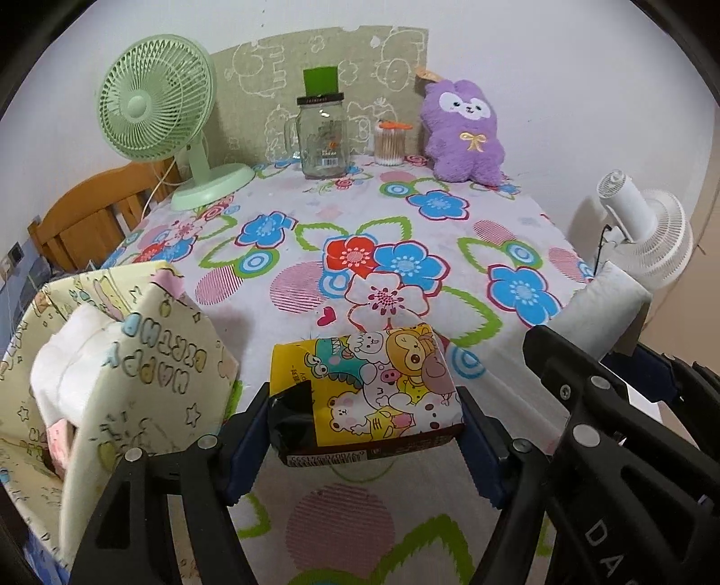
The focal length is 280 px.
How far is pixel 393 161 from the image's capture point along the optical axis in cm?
43.6

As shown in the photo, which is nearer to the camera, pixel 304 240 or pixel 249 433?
pixel 249 433

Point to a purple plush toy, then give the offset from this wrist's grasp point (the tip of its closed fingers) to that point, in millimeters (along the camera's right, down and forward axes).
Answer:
(465,131), offset (162, -321, 211)

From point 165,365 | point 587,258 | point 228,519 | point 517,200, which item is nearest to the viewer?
point 228,519

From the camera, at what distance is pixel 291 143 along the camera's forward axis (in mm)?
477

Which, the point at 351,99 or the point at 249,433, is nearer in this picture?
the point at 249,433

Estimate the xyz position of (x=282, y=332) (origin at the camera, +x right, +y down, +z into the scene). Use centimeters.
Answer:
(-6.0, 1.4, 20.3)

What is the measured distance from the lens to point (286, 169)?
0.457 m

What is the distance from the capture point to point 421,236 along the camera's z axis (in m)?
0.280

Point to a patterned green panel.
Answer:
(294, 58)

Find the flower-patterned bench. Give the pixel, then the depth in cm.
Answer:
(405, 216), 31.0 cm

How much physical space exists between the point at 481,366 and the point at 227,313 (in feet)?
0.675

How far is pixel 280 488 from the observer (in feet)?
0.423

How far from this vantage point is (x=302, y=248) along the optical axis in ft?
0.894

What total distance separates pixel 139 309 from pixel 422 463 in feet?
0.531

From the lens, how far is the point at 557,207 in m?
0.541

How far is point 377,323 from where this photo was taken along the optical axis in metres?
0.205

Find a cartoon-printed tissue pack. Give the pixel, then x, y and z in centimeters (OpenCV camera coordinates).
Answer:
[373,386], at (0.4, 2.8, 10.5)

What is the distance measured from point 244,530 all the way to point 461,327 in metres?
0.201

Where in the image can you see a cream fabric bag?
(134, 373)

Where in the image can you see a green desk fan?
(157,104)

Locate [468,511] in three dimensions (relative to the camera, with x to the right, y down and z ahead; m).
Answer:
(0.058, 0.108, 0.115)

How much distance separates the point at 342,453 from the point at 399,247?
21.6cm
